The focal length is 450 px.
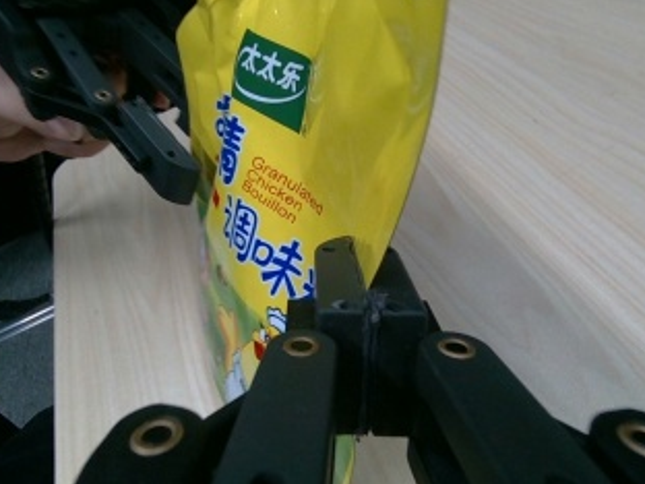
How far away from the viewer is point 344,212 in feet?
0.35

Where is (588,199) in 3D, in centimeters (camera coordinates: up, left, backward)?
(2.3, -14.7, -25.2)

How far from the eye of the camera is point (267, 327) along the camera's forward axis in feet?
0.49

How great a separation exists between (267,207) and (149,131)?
0.06m

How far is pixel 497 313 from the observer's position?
0.22 m

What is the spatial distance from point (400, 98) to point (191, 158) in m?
0.10

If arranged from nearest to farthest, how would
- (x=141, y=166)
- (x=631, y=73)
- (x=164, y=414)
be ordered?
(x=164, y=414) → (x=141, y=166) → (x=631, y=73)

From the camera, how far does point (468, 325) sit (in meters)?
0.22

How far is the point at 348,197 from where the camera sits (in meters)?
0.10

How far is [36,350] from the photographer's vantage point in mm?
1167

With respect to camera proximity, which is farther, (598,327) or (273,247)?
(598,327)

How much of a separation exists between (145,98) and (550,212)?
227 mm

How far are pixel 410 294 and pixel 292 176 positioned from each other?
5.5cm

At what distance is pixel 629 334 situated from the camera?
0.20 metres

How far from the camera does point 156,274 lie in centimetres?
29.5

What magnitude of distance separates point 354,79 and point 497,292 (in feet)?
0.57

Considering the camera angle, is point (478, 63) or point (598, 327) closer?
point (598, 327)

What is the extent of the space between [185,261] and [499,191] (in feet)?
0.67

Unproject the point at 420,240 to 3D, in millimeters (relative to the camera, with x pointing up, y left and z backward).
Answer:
(1, -57, -262)

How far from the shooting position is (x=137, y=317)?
0.28 m

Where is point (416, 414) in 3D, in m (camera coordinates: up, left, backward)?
(-0.030, -0.017, -0.080)

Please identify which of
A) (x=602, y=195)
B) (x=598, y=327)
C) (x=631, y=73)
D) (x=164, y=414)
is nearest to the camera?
(x=164, y=414)
